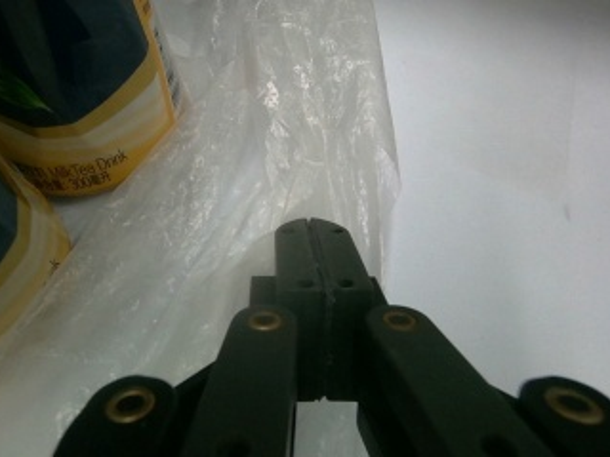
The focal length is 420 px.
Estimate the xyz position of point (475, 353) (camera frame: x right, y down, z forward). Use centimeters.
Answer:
(4.4, 3.2, 11.1)

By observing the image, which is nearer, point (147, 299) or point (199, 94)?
point (147, 299)

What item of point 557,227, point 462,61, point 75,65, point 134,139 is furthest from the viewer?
point 462,61

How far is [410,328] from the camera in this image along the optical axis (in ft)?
0.230

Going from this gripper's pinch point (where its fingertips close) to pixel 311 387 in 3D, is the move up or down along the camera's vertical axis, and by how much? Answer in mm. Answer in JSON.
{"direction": "down", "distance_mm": 21}

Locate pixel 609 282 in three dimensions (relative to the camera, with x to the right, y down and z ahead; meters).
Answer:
(0.088, 0.016, 0.128)

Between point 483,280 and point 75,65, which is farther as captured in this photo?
point 483,280

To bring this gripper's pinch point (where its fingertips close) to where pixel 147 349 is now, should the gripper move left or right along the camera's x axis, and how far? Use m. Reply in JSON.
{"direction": "left", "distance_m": 0.031}

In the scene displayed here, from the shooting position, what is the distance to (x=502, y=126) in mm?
153

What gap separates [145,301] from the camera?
0.280ft

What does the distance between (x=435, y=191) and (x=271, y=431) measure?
0.337 feet

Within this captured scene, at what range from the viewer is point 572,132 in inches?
6.17

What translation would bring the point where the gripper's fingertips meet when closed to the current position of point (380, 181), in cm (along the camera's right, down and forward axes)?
(2.1, -2.1, 0.6)

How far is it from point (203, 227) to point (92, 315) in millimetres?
31

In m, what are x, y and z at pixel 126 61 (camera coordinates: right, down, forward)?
(-0.041, -0.038, 0.091)

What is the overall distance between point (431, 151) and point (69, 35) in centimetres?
11.0

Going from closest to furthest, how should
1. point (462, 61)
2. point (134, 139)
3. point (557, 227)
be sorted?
1. point (134, 139)
2. point (557, 227)
3. point (462, 61)

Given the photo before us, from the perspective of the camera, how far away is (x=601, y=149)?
155 mm

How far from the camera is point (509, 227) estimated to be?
13.2 centimetres

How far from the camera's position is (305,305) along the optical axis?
77 millimetres

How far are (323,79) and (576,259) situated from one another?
9.7cm

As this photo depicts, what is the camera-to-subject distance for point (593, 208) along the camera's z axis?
0.141 meters

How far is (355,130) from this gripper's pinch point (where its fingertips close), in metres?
0.045

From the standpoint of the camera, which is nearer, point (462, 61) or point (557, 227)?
point (557, 227)

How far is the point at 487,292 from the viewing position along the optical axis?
0.120 meters

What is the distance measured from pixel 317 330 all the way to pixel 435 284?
0.054m

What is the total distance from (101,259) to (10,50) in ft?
0.145
